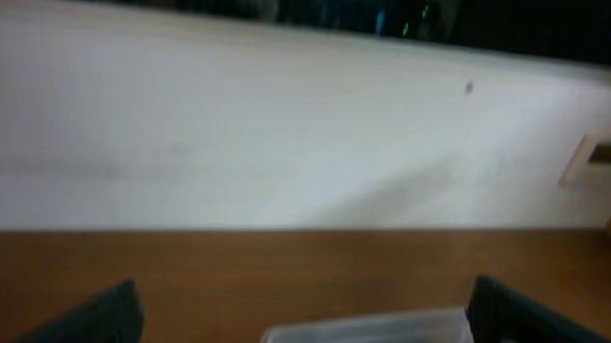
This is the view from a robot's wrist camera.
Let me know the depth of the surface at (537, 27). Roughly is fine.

66 centimeters

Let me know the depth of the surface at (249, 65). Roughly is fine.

56 centimeters

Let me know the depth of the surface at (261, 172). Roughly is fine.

66 centimeters

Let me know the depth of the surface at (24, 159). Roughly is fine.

56 centimeters

